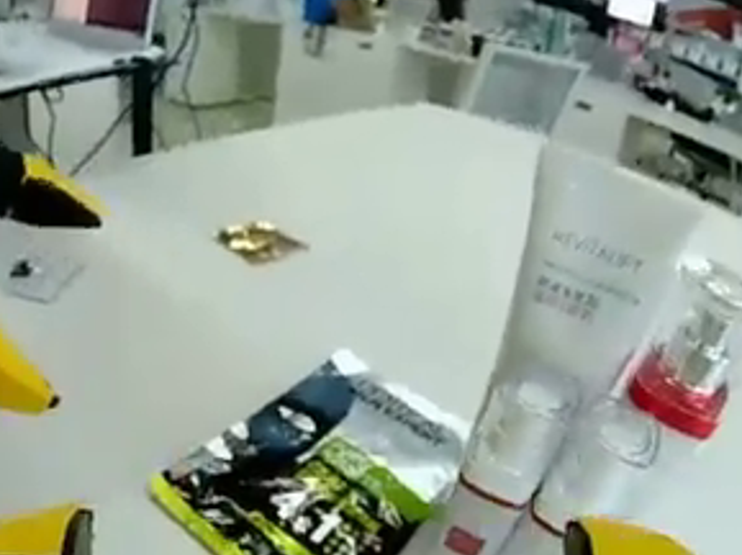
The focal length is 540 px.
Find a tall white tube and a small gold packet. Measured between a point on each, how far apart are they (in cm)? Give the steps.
Tall white tube: pixel (589, 273), depth: about 16.6 cm
Small gold packet: pixel (260, 242), depth: about 48.9 cm
Offset in the image plane: about 14.5 cm
Depth offset = 48.9 - 16.6 = 32.3 cm
Distance = sqrt(offset in the image plane^2 + depth offset^2) = sqrt(14.5^2 + 32.3^2) = 35.4 cm
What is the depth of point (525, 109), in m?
1.815
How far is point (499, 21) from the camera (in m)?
4.551
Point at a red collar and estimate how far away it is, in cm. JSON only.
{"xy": [679, 402], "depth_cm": 14.9}
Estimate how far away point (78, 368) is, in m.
0.316
